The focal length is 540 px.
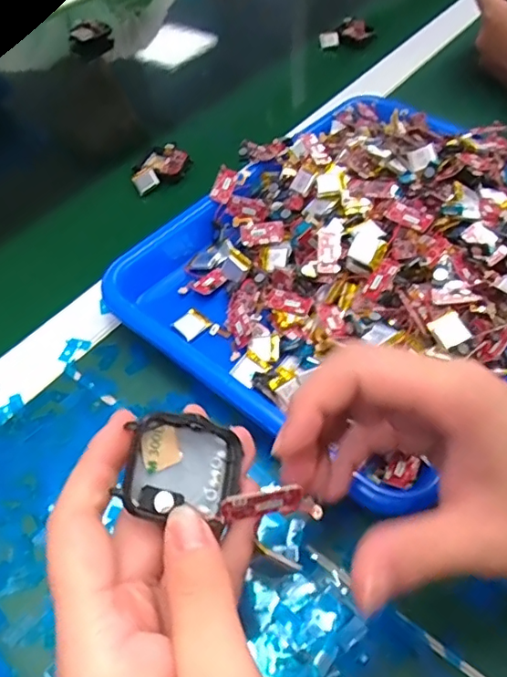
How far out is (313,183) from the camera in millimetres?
395

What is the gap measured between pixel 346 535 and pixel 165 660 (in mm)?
152

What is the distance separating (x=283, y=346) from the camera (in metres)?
0.349

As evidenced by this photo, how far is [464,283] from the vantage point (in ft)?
1.101

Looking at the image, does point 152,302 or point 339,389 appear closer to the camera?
point 339,389

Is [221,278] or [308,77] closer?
[221,278]

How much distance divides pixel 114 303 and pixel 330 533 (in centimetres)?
19.2

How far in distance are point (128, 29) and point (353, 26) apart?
0.798 m

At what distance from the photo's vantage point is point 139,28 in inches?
50.35

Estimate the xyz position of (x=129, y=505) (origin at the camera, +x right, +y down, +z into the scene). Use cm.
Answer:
(-4.2, 5.7, 18.6)

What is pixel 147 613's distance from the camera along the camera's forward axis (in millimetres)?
173

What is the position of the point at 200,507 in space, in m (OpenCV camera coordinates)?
(-0.020, 0.063, 0.203)

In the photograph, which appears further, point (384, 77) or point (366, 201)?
point (384, 77)

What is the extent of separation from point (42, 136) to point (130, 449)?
1.211 meters

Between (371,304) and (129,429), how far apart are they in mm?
193

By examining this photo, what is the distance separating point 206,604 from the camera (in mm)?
167

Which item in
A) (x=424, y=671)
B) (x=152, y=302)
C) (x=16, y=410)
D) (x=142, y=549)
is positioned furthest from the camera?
(x=152, y=302)

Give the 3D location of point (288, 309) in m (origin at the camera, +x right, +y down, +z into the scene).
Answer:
(0.023, -0.019, 0.360)

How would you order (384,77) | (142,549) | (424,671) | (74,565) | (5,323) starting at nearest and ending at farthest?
(74,565) < (142,549) < (424,671) < (5,323) < (384,77)

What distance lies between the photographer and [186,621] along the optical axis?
16.4 cm

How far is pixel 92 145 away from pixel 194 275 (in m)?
1.006

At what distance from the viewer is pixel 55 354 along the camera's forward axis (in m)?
0.360

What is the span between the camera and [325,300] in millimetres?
350
